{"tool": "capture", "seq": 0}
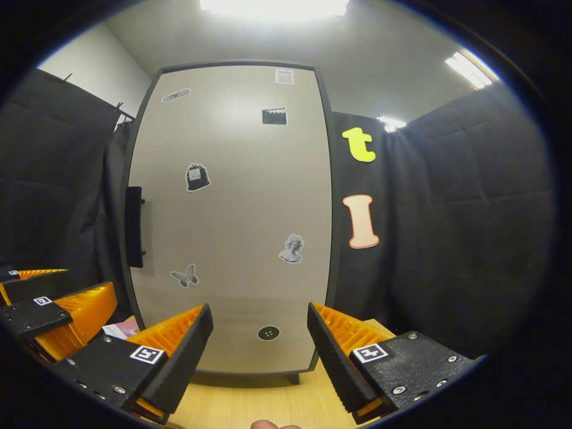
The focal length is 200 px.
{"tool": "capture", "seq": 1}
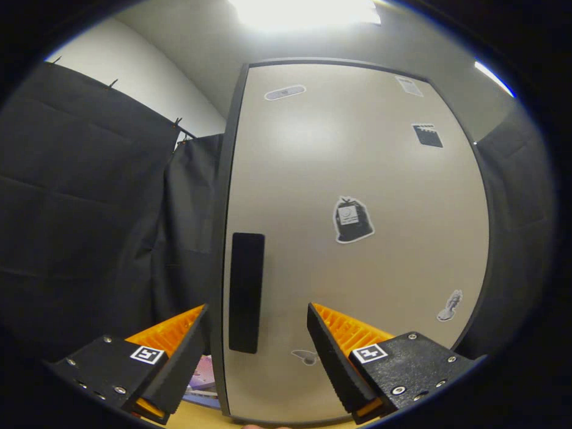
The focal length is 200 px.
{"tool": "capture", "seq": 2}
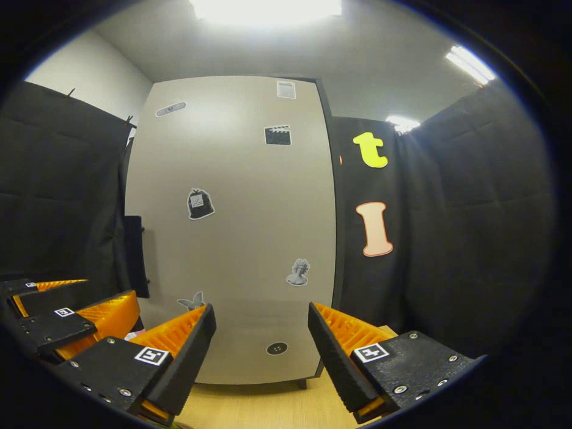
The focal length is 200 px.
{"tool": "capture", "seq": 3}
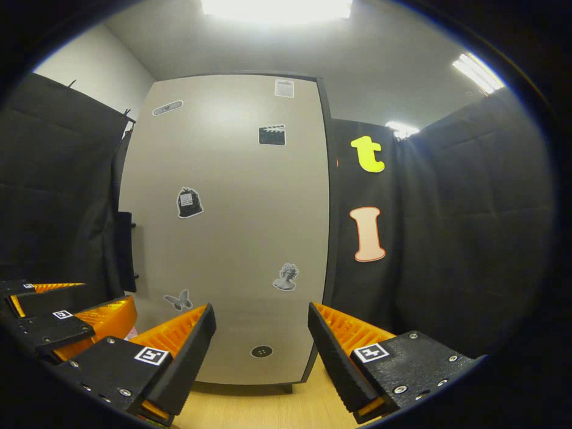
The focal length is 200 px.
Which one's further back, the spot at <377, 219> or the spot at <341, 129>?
Probably the spot at <341, 129>.

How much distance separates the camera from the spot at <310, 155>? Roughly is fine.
Around 31 cm.

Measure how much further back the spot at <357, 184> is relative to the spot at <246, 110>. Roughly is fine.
Roughly 70 cm farther from the camera.

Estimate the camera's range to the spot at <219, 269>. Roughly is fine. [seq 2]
27 cm or so.

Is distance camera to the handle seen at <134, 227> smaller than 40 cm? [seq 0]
yes

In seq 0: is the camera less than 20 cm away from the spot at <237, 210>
no

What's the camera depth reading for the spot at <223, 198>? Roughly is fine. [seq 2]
Somewhere near 28 cm.

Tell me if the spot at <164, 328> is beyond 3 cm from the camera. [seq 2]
yes

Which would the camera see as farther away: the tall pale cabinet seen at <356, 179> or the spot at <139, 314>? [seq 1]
Looks like the spot at <139, 314>.

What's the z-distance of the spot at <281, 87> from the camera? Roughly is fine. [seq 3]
Somewhere near 32 cm.

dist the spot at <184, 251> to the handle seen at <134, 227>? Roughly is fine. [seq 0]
That's roughly 10 cm.

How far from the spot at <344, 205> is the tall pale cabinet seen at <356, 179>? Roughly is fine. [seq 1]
It's about 4 cm.

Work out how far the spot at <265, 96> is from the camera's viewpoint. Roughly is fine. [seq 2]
About 31 cm from the camera.

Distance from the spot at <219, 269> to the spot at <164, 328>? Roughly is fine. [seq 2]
Roughly 18 cm in a straight line.

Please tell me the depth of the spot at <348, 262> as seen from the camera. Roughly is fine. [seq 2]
86 cm, roughly.

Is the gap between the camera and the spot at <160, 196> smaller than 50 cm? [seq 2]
yes

